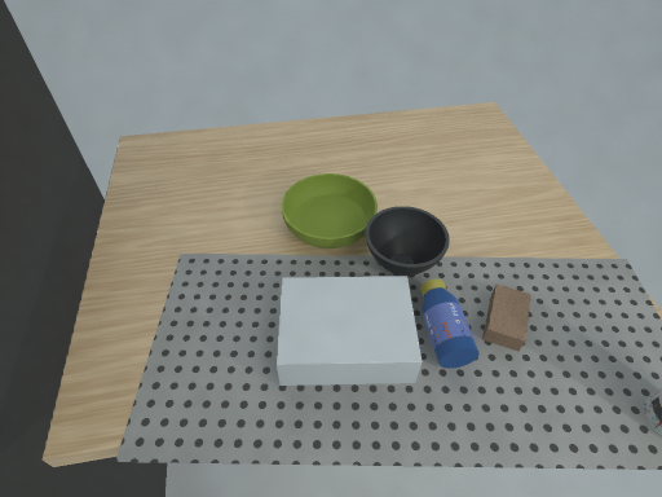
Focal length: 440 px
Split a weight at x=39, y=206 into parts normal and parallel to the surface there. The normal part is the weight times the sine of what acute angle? 0 degrees
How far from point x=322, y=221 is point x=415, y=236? 14.0 cm
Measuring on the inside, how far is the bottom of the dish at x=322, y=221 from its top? 3.1 cm
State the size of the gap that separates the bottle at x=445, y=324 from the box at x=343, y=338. 1.7 cm
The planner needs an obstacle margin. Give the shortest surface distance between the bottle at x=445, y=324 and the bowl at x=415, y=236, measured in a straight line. 1.3 cm
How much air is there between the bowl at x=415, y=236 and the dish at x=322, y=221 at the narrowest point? 1.3 cm
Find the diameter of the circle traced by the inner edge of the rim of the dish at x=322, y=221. 13.2 cm
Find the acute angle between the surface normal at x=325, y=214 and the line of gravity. 0 degrees
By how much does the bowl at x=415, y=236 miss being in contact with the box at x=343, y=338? 0.8 cm
